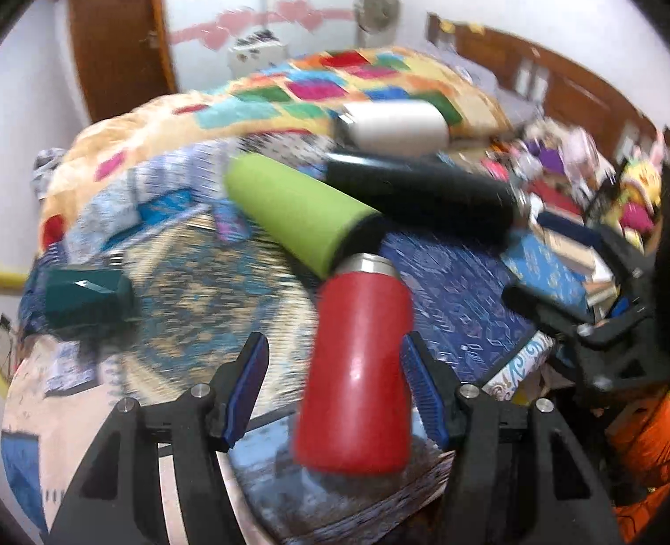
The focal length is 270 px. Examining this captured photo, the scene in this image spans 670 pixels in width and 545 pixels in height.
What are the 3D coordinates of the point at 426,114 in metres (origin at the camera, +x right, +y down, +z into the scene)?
(0.116, -0.198, 0.287)

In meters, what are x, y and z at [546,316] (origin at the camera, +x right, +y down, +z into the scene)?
(0.100, 0.021, 0.099)

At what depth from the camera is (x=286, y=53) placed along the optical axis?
129.9 centimetres

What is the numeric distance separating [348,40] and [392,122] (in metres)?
2.124

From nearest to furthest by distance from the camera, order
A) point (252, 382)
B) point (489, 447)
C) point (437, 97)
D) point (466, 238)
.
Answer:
point (489, 447) < point (252, 382) < point (466, 238) < point (437, 97)

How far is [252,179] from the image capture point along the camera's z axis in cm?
23.1

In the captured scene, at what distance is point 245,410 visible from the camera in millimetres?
80

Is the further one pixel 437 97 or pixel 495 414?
pixel 437 97

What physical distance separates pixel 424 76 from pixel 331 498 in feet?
3.619

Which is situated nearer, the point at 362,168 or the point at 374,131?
the point at 362,168

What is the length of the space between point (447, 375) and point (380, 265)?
86mm

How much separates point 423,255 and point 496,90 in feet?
3.748

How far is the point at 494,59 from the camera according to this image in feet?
2.858

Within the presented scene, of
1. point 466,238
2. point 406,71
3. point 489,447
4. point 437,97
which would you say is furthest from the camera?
point 406,71

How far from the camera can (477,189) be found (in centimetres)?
21.4

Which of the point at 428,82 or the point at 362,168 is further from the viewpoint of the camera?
the point at 428,82

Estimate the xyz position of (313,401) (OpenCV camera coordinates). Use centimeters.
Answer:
(-1.0, 6.0, 11.5)

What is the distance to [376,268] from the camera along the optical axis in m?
0.157

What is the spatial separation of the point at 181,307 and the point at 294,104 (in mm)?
570

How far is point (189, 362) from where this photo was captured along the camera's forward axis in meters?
0.179

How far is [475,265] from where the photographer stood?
23.3cm

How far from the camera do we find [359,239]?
18.6 centimetres

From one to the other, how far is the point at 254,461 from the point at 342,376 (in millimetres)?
94
